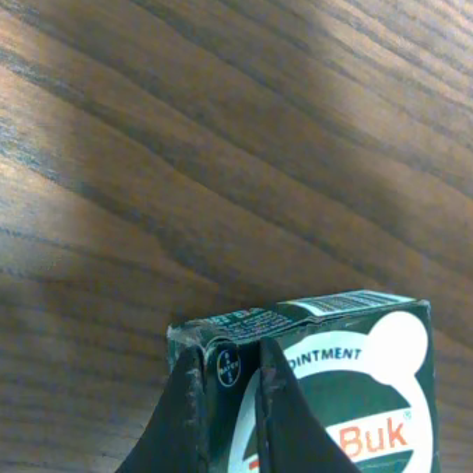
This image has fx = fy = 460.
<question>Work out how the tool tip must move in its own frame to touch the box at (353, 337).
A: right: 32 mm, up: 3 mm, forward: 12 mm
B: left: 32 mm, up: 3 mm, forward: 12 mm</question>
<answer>A</answer>
